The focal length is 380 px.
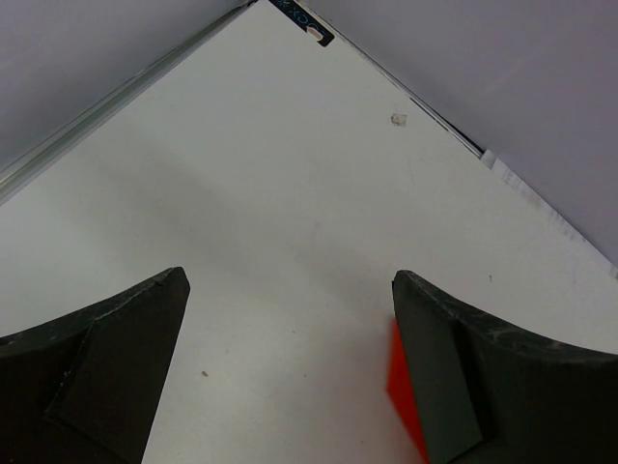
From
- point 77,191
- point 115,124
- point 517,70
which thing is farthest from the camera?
point 517,70

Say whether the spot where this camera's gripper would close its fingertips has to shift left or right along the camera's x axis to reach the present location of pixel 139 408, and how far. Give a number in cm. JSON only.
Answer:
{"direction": "left", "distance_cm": 4.2}

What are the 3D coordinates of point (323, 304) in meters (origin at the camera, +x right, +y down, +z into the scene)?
(0.026, 0.079, 0.440)

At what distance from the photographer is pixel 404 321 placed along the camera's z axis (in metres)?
0.136

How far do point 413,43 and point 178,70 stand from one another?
345 mm

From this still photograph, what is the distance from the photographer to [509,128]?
0.586 m

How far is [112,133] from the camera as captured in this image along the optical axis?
412 millimetres

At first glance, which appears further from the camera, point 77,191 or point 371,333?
point 371,333

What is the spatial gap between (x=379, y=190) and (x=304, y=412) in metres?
0.292

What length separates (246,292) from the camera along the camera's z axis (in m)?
0.412

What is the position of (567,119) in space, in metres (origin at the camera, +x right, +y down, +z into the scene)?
(0.377, -0.165, 0.532)

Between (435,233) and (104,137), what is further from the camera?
(435,233)

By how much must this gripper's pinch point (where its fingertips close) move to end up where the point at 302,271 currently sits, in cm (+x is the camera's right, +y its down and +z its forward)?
(0.6, 2.5, 29.3)

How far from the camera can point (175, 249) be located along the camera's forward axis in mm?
399

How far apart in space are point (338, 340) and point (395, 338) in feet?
0.251

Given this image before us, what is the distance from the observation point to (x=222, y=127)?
1.516 feet

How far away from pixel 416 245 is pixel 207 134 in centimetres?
30.5

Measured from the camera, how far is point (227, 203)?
0.435m

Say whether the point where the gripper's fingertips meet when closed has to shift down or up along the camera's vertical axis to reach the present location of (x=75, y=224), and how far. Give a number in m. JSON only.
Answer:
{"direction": "up", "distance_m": 0.028}

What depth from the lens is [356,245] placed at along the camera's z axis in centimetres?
47.8

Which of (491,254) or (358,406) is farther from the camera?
(491,254)

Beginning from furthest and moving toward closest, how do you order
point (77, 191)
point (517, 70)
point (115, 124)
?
point (517, 70) > point (115, 124) > point (77, 191)

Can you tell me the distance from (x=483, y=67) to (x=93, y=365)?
2.003ft

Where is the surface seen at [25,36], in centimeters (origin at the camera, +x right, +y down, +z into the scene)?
(-22.7, -16.4, 30.9)

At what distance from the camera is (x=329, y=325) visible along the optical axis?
434 millimetres

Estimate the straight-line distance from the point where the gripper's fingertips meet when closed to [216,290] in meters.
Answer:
0.269

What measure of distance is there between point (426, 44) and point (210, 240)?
0.427m
